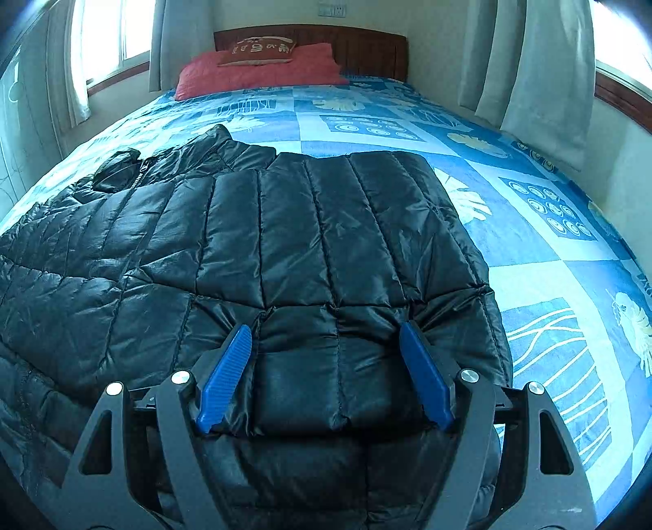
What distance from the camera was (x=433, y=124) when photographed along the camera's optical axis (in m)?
0.472

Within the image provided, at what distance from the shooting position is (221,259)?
131 millimetres

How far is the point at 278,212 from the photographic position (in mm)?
157

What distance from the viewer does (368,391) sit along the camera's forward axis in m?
0.093

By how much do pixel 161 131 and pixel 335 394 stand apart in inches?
23.29

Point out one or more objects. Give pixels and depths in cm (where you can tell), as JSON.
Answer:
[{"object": "black quilted puffer jacket", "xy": [285, 253], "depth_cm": 13.5}, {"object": "blue patterned bedsheet", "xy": [542, 244], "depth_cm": 19.0}, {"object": "red pillow", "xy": [261, 73], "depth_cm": 81.2}, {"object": "window", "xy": [106, 36]}]

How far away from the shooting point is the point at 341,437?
0.081 metres

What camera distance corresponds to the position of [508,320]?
129 millimetres

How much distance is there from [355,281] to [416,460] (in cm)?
8.9

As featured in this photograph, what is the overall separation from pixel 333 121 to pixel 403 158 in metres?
0.254

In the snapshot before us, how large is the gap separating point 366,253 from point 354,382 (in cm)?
6.8

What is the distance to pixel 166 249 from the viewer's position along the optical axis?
0.434ft

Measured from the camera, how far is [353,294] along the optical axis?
0.119 m

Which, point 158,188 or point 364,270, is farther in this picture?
point 158,188

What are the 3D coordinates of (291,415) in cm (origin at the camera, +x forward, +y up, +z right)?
(8.4, -5.9, -1.4)

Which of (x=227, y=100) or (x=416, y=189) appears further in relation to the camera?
(x=227, y=100)

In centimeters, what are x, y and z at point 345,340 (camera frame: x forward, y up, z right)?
(10.7, -3.4, 0.8)

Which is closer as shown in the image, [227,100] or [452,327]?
[452,327]
